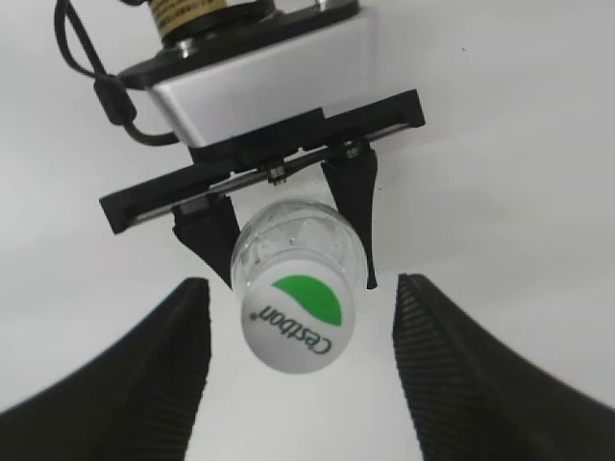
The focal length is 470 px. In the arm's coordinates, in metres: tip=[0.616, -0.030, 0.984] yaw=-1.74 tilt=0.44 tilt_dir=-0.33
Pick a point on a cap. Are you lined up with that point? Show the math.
Cap: pixel (298, 322)
Going straight down, the gripper lands at: (302, 305)
Gap right in the image ≈ -0.001 m
Gap up in the image ≈ -0.005 m
Image right, in the arm's axes = (cos(yaw), sin(yaw)) = (cos(-1.74), sin(-1.74)) = (-0.168, -0.986)
Image up, in the arm's axes = (-sin(yaw), cos(yaw)) = (0.986, -0.168)
Move = gap right × image right + gap up × image up = -0.001 × (-0.168, -0.986) + (-0.005) × (0.986, -0.168) = (-0.005, 0.002) m
Target = tip + move = (0.616, -0.030) + (-0.005, 0.002) = (0.611, -0.028) m
Distance to move = √((-0.005)² + 0.002²) = 0.005 m
Lined up (within 0.02 m)? 0.005 < 0.02, so yes
